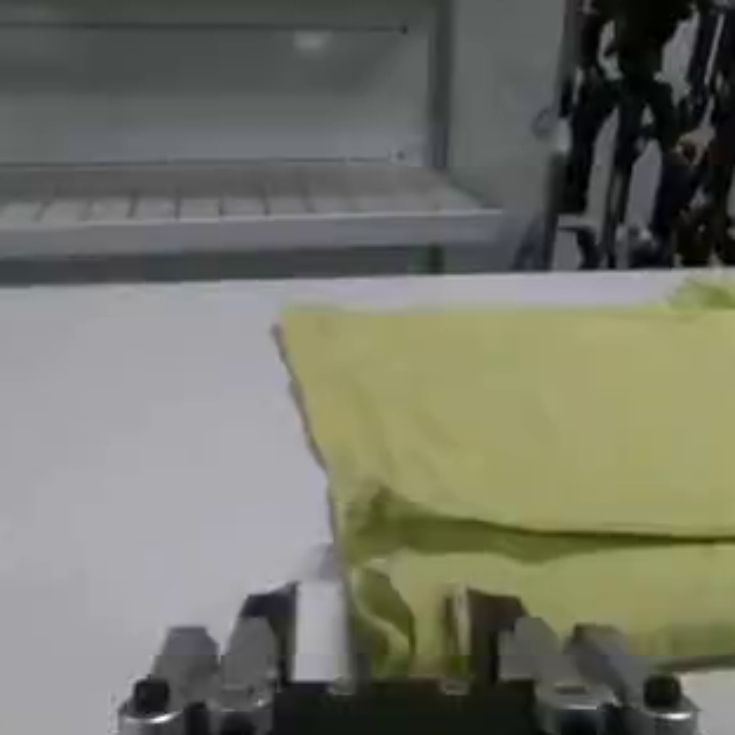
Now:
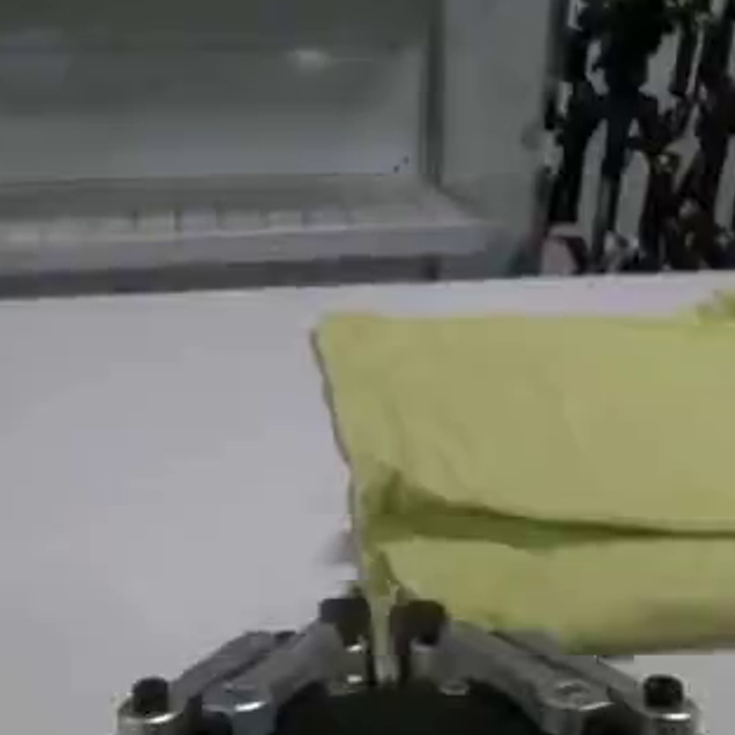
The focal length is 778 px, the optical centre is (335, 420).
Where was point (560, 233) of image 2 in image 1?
[568, 224]
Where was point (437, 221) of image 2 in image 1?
[441, 210]
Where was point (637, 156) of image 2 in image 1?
[651, 145]
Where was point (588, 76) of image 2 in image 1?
[600, 61]
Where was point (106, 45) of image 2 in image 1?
[106, 24]
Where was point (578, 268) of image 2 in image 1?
[586, 259]
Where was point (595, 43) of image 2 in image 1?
[608, 28]
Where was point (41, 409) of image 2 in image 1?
[29, 407]
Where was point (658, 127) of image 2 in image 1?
[673, 116]
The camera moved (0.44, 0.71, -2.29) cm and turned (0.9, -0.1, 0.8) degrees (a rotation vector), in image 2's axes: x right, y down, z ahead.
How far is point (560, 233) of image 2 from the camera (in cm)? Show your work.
Match in image 1: (568, 224)
Lens distortion: small
Without the rotation = (568, 224) rotated by (-0.9, 0.1, -0.8) degrees = (566, 234)
Parallax in x = 566 - 560 = 6 px, too small to triangulate
Depth ≈ 128.7 cm
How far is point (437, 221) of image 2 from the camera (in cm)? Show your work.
Match in image 1: (441, 210)
Lens distortion: small
Without the rotation = (441, 210) rotated by (-0.9, 0.1, -0.8) degrees = (439, 222)
Parallax in x = 439 - 437 = 2 px, too small to triangulate
Depth ≈ 105.5 cm
